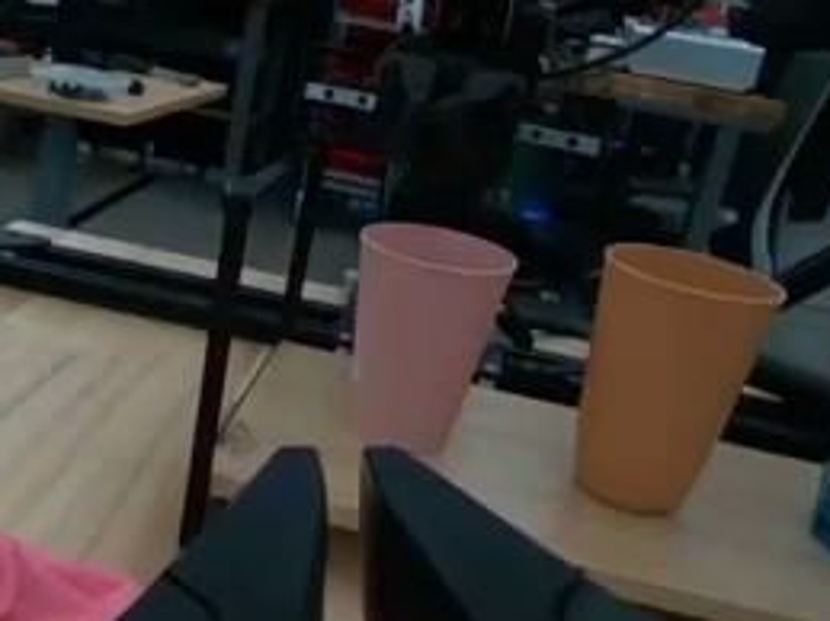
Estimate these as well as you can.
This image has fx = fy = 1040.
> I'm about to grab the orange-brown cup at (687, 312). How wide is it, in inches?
2.8 inches.
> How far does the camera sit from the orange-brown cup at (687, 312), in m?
0.479 metres.
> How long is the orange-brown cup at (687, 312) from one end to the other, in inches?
5.4 inches.
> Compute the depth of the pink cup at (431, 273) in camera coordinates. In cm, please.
50.6 centimetres.
